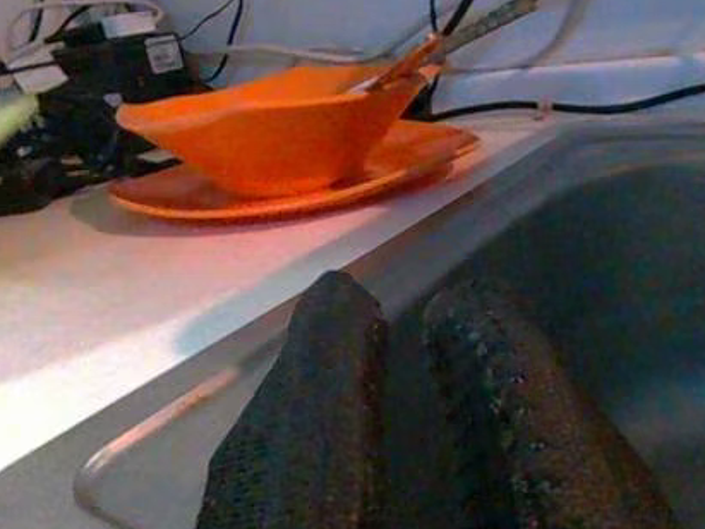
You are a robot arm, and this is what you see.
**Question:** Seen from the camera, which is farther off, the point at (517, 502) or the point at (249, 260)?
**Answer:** the point at (249, 260)

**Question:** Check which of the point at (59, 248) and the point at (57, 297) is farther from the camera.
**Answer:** the point at (59, 248)

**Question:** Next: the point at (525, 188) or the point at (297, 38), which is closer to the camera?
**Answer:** the point at (525, 188)

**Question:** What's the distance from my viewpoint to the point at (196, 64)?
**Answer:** 0.738 m

